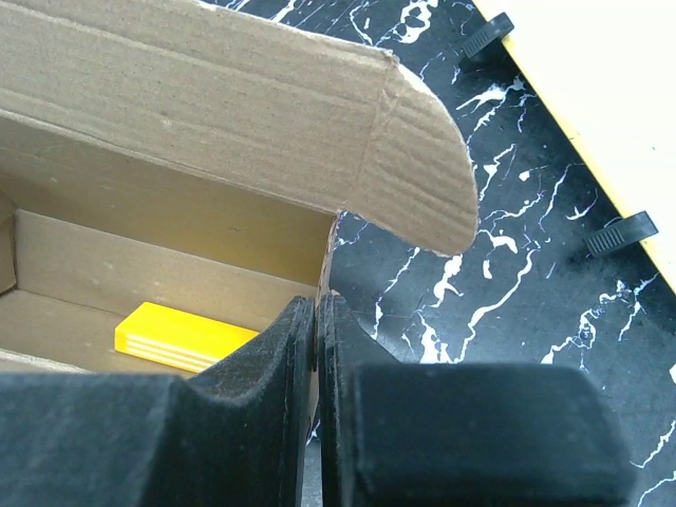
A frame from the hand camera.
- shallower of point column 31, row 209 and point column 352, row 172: Point column 352, row 172.
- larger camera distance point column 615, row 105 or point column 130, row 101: Point column 615, row 105.
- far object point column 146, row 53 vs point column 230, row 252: Point column 230, row 252.
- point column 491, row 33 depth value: 25.4 cm.
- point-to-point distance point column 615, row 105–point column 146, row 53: 23.5 cm.
